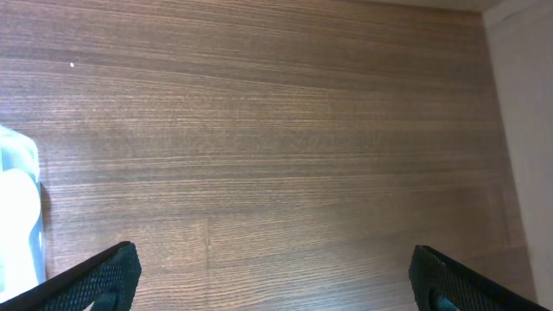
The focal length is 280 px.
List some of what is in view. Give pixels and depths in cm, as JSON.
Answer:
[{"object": "pale grey strip", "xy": [527, 130], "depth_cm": 43.2}]

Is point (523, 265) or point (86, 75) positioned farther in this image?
point (523, 265)

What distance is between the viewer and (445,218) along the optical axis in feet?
1.32

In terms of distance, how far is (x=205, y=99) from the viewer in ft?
1.09

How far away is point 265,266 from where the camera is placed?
325 millimetres

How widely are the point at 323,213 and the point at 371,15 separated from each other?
11.96 inches

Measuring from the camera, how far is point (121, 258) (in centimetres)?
8.4

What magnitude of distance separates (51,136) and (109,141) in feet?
0.18

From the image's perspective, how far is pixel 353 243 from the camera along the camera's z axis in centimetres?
35.9

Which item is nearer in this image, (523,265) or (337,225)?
(337,225)

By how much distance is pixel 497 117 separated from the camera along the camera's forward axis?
461mm

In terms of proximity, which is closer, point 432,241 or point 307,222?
point 307,222

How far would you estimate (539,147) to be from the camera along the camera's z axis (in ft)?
1.37

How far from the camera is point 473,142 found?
439 mm

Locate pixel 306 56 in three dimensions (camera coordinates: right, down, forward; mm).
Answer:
(44, -132, 377)

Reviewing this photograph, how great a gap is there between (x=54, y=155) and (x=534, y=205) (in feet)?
2.13

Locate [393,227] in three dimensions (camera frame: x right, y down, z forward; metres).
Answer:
(0.162, 0.099, 0.378)

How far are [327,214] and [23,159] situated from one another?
0.33 m
